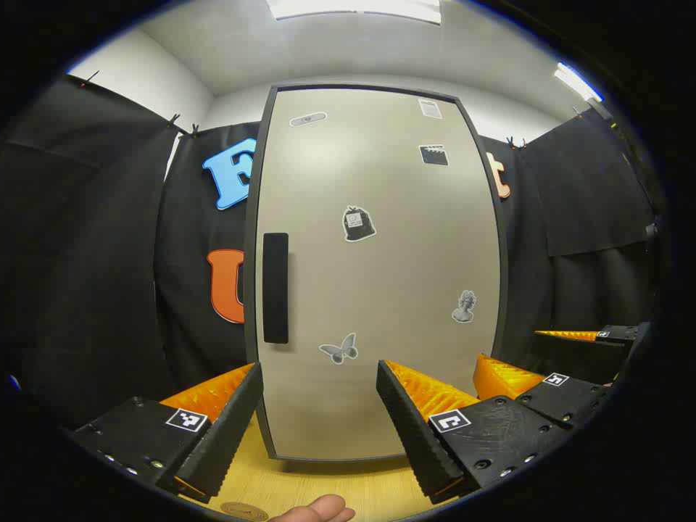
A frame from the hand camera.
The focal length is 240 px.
Query: Estimate how far from the lens the spot at (312, 142) is.
Result: Roughly 29cm from the viewpoint.
Query: Estimate how far from the lens the spot at (149, 253) is.
Result: Roughly 63cm from the viewpoint.
Query: Estimate how far from the lens the spot at (361, 409) is.
Result: Roughly 26cm from the viewpoint.
Query: Estimate how far from the lens the spot at (180, 249) is.
Result: Roughly 70cm from the viewpoint.
Query: Estimate how far from the lens the spot at (165, 144) is.
Result: Roughly 65cm from the viewpoint.
Query: Estimate how far from the lens the spot at (399, 328) is.
Result: Roughly 28cm from the viewpoint.
Query: how far is the spot at (399, 328) from the spot at (333, 283) in real life
Result: Around 10cm, point to point.
